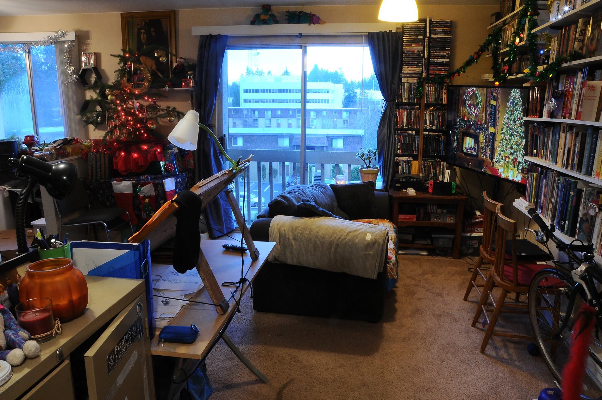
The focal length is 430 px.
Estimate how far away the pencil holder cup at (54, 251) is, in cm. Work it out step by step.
Edges: (38, 253), (71, 250)
True size across the line of sight ≈ 10.2 cm
Size in pixels = √((71 - 38)² + (253 - 250)²) = 33 px
Depth = focal length × true size / size in pixels = 430 × 10.2 / 33 = 132.9 cm
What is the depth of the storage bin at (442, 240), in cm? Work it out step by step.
Edges: (431, 239), (454, 239)
True size across the line of sight ≈ 22.9 cm
Size in pixels = 454 - 431 = 23 px
Depth = focal length × true size / size in pixels = 430 × 22.9 / 23 = 428.1 cm
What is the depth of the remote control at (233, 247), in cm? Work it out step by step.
Edges: (222, 246), (247, 249)
True size across the line of sight ≈ 14.1 cm
Size in pixels = √((247 - 222)² + (249 - 246)²) = 25 px
Depth = focal length × true size / size in pixels = 430 × 14.1 / 25 = 242.5 cm
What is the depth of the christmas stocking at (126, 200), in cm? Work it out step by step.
Edges: (126, 181), (132, 225)
True size across the line of sight ≈ 42.0 cm
Size in pixels = √((132 - 126)² + (225 - 181)²) = 44 px
Depth = focal length × true size / size in pixels = 430 × 42.0 / 44 = 410.5 cm
